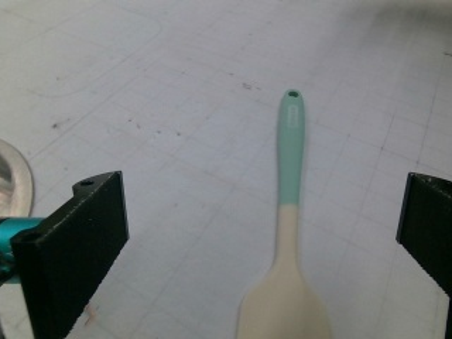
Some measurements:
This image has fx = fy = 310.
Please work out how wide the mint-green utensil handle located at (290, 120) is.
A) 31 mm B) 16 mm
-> B) 16 mm
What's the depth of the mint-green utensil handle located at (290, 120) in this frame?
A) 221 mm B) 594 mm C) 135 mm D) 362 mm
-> A) 221 mm
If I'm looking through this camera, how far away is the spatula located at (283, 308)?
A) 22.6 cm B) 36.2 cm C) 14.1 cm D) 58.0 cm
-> C) 14.1 cm
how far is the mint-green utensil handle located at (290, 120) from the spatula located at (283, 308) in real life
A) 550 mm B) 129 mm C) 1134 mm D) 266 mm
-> B) 129 mm
